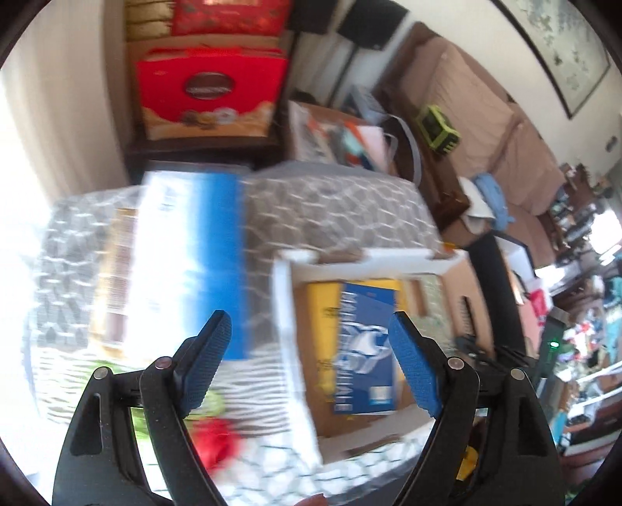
<question>how far between point (298, 412) and the blue card at (366, 342)
Give it in mm. Format: JSON</question>
<answer>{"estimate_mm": 113}</answer>
<question>what depth is point (422, 167) at
Give it in mm. Format: JSON</question>
<answer>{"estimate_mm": 587}</answer>
<question>closer one? the blue-and-white box at (194, 256) / the blue card at (366, 342)
Format: JSON</question>
<answer>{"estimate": "blue-and-white box"}</answer>
<question>I'd like the distance from the camera to point (298, 412). Give it in mm. Format: JSON</question>
<answer>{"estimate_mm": 145}</answer>
